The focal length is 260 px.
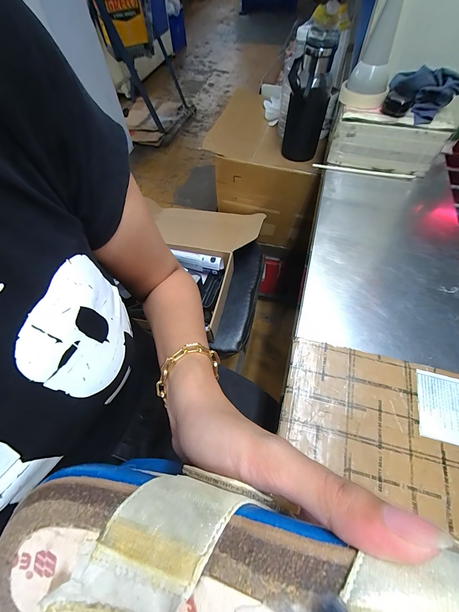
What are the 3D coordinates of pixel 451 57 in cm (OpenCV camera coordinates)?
(46.7, -52.3, 55.4)

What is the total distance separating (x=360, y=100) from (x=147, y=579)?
0.67 metres

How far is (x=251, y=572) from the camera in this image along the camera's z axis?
0.288ft

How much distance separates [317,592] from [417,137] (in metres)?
0.64

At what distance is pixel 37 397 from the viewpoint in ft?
0.55

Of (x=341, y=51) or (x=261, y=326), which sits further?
(x=261, y=326)

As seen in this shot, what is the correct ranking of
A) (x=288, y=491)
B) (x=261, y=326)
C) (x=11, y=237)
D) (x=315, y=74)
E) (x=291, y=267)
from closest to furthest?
(x=288, y=491) → (x=11, y=237) → (x=315, y=74) → (x=291, y=267) → (x=261, y=326)

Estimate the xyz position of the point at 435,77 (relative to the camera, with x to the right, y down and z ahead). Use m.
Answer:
(0.362, -0.402, 0.464)

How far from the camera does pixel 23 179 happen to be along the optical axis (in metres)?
0.14

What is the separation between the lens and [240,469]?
11.9 cm

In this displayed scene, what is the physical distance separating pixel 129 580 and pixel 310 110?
31.98 inches

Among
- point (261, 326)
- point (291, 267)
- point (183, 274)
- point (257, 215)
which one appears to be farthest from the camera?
point (261, 326)

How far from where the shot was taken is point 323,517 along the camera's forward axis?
0.310 ft

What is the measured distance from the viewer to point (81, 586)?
10.1 cm

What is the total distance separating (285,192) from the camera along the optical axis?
2.450ft

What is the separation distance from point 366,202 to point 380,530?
2.217 feet

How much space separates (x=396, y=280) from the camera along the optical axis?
401 mm

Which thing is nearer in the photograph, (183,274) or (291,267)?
(183,274)

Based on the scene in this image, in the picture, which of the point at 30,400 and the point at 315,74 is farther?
the point at 315,74

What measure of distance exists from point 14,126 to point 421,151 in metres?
0.62

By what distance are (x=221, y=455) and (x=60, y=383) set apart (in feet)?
0.40

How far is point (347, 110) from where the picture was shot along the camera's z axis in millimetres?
503

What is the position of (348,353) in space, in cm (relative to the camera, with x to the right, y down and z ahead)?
(15.1, 6.1, 33.5)
